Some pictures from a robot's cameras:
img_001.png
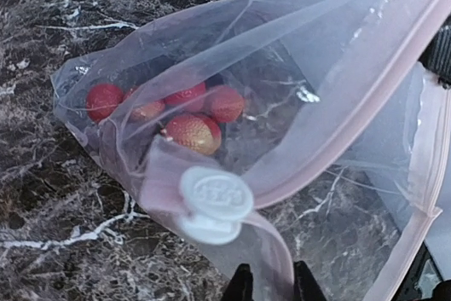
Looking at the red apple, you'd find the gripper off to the right in this shot.
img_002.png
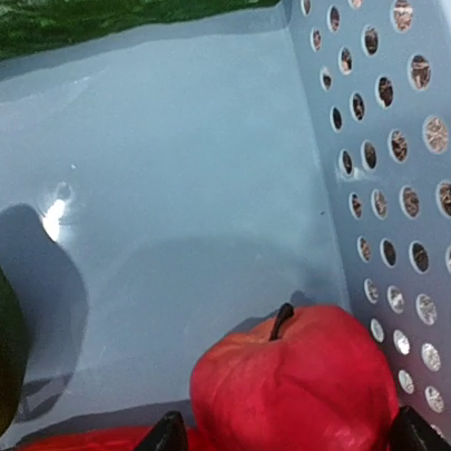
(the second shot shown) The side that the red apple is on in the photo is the right.
